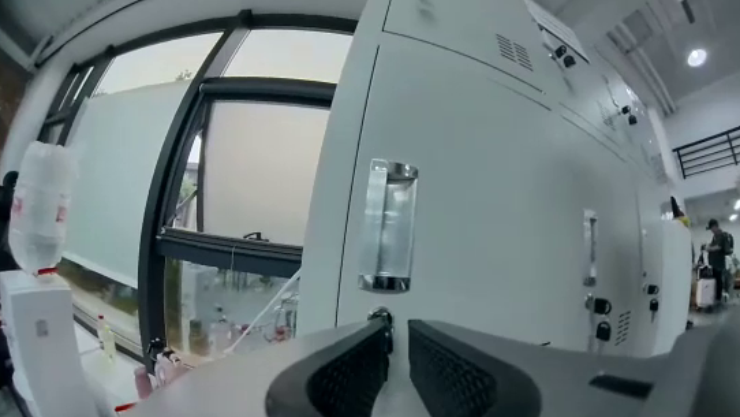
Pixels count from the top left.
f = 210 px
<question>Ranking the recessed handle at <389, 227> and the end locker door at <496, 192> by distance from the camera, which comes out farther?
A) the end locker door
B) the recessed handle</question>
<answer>A)</answer>
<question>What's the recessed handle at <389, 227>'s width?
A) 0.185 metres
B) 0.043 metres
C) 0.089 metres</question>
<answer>B)</answer>
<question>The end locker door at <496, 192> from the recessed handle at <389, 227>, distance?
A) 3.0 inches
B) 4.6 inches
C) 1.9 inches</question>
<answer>B)</answer>
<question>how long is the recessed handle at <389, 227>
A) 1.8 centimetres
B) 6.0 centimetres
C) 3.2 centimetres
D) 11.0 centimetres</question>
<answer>D)</answer>
